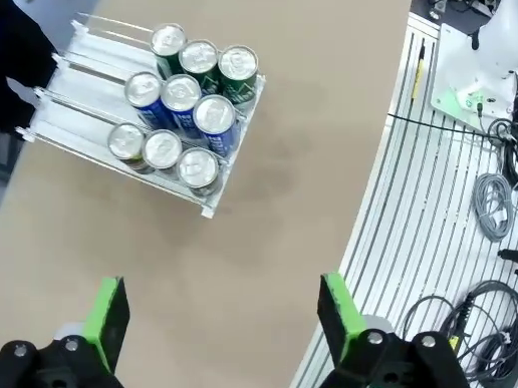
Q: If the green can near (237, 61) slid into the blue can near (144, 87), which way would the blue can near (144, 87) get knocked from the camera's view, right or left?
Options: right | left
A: left
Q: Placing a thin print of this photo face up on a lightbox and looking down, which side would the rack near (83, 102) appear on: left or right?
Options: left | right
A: left
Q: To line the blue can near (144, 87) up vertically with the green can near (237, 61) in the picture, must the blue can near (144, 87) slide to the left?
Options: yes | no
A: no
